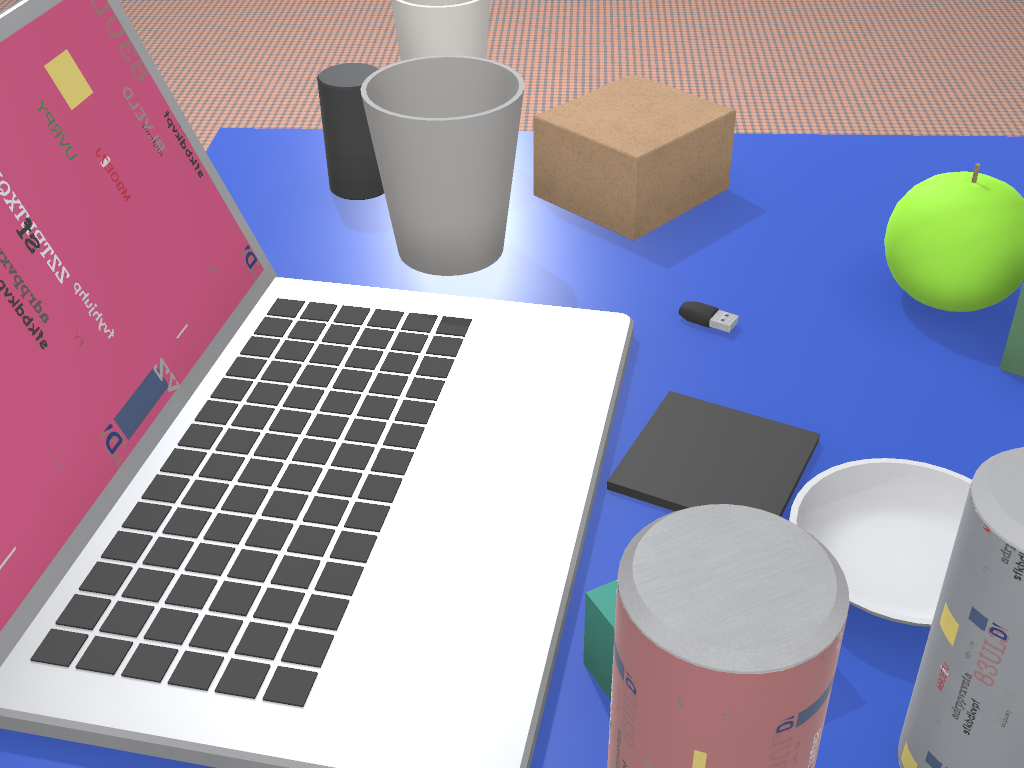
How far does the spot at <114, 655> sit from the box @ <632, 154>? about 41.0 centimetres
Which is farther away in this picture, the bowl @ <887, 531> or the box @ <632, 154>? the box
How far away from the viewer does the cup @ <446, 157> sit? about 65.8 centimetres
Quick sanity check: the spot at <431, 399> more than 100 centimetres out from the camera? (yes/no) no
